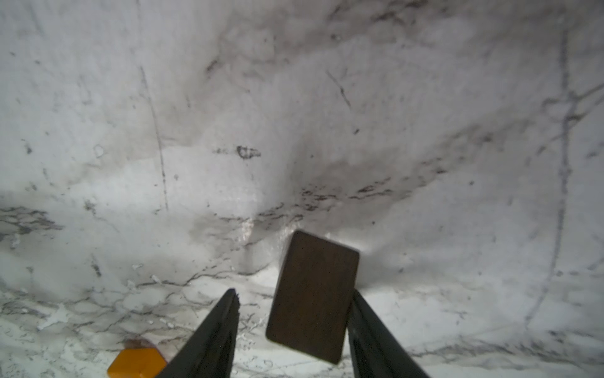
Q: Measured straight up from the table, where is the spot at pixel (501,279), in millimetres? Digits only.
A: 0
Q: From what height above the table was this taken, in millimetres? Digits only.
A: 74
